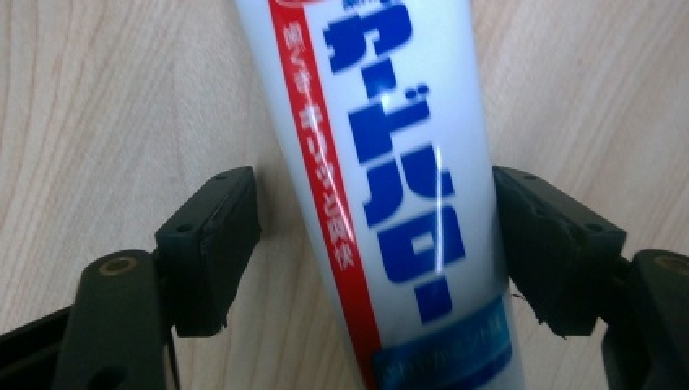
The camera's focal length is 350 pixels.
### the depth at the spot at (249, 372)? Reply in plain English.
About 111 mm from the camera.

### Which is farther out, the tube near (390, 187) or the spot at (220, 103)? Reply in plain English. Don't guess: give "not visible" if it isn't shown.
The spot at (220, 103), I'd say.

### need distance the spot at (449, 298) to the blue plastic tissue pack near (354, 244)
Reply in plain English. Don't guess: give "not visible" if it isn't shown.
not visible

